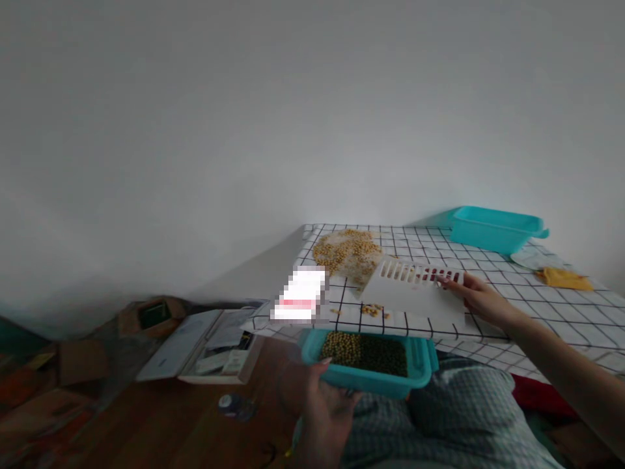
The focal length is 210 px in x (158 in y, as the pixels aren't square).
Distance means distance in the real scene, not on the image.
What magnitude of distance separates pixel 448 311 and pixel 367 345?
0.188 meters

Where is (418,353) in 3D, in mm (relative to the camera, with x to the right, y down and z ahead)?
(165, 249, 296)

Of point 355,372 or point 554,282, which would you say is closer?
point 355,372

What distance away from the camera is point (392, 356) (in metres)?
0.364

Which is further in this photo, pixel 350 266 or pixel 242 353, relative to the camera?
pixel 242 353

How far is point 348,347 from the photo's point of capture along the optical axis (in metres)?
0.392

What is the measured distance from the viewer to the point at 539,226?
40.9cm

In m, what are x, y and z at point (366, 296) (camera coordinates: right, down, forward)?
(0.100, 0.153, 0.368)

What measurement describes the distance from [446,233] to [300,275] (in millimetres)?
465

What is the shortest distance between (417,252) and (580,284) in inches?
12.68

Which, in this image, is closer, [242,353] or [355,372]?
[355,372]

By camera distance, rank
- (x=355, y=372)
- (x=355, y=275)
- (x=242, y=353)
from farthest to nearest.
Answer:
(x=242, y=353) > (x=355, y=275) > (x=355, y=372)

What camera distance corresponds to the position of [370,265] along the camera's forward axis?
0.437 metres

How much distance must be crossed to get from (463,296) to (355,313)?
180mm

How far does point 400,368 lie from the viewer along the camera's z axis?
340 mm

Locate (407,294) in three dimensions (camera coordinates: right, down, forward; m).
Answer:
(0.168, 0.141, 0.340)

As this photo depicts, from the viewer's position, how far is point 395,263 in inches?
13.93

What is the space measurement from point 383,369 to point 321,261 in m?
0.293

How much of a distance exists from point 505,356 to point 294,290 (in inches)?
18.01

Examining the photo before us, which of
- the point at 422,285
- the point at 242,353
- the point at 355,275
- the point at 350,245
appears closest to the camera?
the point at 422,285

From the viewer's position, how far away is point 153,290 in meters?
1.297

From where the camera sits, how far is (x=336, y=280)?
43.8 centimetres

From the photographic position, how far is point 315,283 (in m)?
0.408
